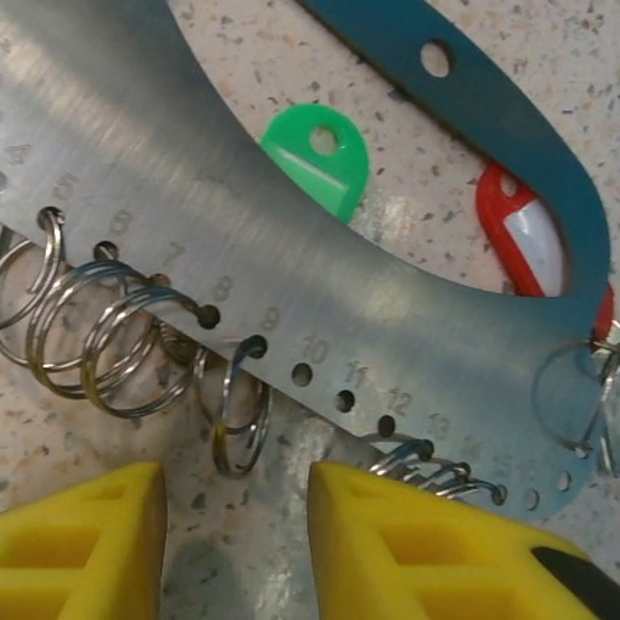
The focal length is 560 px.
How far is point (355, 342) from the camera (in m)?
0.11
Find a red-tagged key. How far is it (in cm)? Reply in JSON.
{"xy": [518, 226], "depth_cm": 12.3}
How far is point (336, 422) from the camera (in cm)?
10.5
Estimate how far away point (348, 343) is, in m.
0.11
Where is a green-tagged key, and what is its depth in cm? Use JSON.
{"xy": [310, 139], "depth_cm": 10.7}
